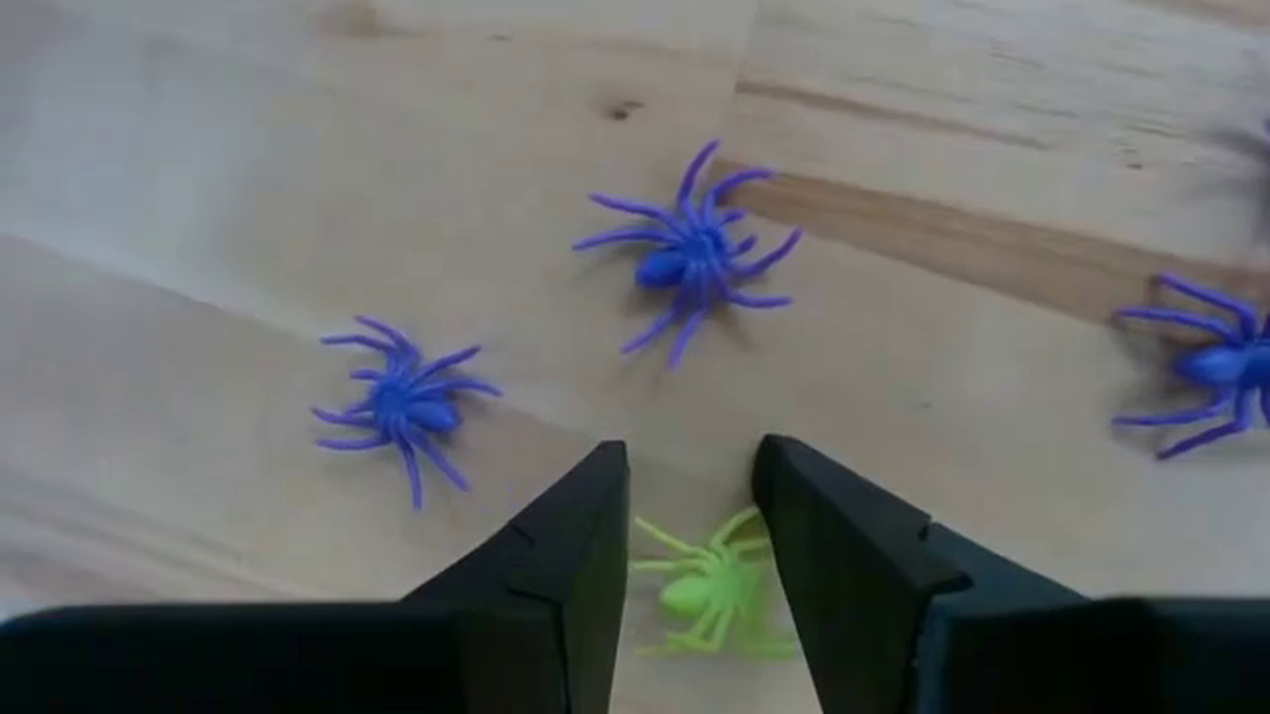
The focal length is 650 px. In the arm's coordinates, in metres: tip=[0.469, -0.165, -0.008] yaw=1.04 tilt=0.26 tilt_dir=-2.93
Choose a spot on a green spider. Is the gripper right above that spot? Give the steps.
Green spider: pixel (707, 592)
Spot straight below the gripper: (710, 462)
Error right in the picture ≈ -0.001 m
Error up in the picture ≈ -0.025 m
Picture right, in the arm's axes = (cos(yaw), sin(yaw)) = (cos(1.04), sin(1.04)) = (0.506, 0.862)
Picture up, in the arm's axes = (-sin(yaw), cos(yaw)) = (-0.862, 0.506)
Move = error right × picture right + error up × picture up = -0.001 × (0.506, 0.862) + (-0.025) × (-0.862, 0.506) = (0.021, -0.014) m
Goal = tip + move = (0.469, -0.165) + (0.021, -0.014) = (0.490, -0.179) m
Length of the move = √(0.021² + (-0.014)²) = 0.025 m
Lined up (within 0.02 m)? 0.025 ≥ 0.02, so no
